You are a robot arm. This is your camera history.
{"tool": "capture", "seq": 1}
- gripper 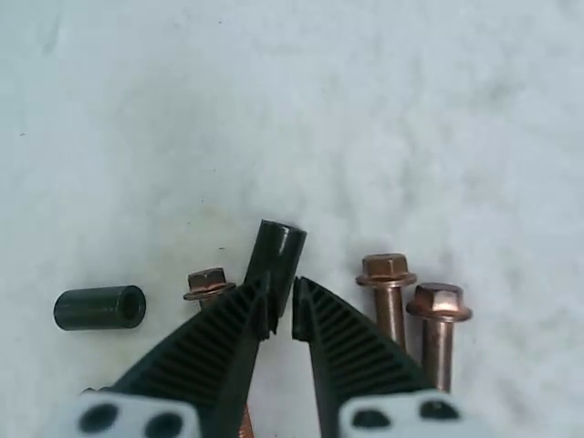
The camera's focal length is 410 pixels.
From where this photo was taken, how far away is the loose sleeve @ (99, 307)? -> ~16.8 centimetres
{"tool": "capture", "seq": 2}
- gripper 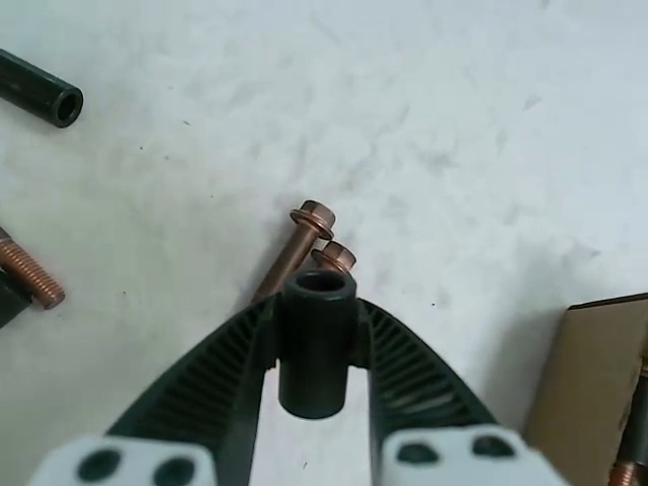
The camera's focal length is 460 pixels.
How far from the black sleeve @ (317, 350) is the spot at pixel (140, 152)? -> ~12.6 centimetres
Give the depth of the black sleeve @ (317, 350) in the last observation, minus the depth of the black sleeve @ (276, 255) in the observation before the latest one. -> -2.7 centimetres
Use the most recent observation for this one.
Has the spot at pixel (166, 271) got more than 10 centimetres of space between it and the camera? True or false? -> True
